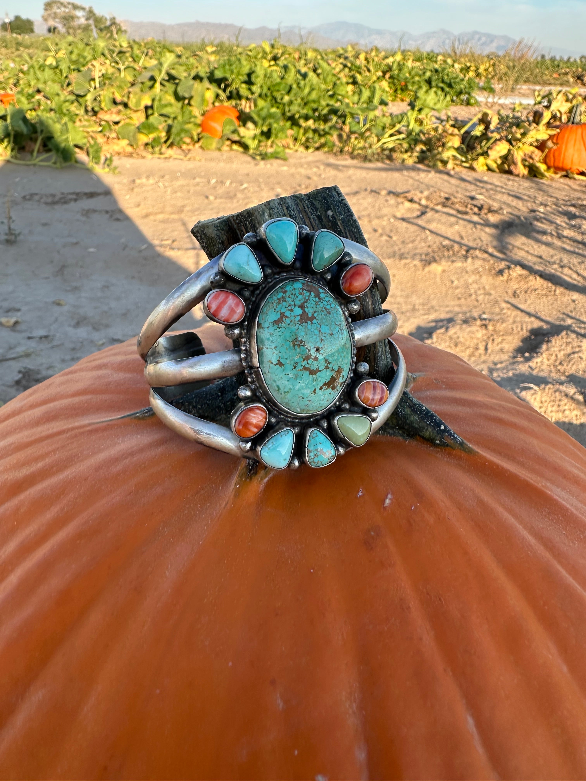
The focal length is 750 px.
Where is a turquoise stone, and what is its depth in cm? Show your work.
Position in the image: (303, 346)
Edge pixels: (295, 279), (311, 413)
Apparent span = √((311 - 295)² + (413 - 279)²) = 135 px
Physical span ≈ 3.1 cm
Distance = focal length · physical span / apparent span = 750 · 3.1 / 135 = 17.2 cm
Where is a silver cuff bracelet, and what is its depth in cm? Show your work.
Position in the image: (280, 347)
Edge pixels: (161, 419), (388, 279)
Apparent span = √((388 - 161)² + (419 - 279)²) = 267 px
Physical span ≈ 6.2 cm
Distance = focal length · physical span / apparent span = 750 · 6.2 / 267 = 17.4 cm
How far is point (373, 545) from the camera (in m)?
0.17
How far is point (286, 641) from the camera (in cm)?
15.6
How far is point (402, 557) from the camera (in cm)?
17.0
